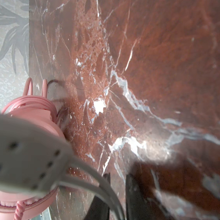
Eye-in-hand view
Q: Quick check: fingertips to the pink headphones near (36, 116), along the approach axis, how far in millimeters? Just the number.
A: 98
Q: Where's the pink headphones near (36, 116) relative to the claw, left or right?
A: left
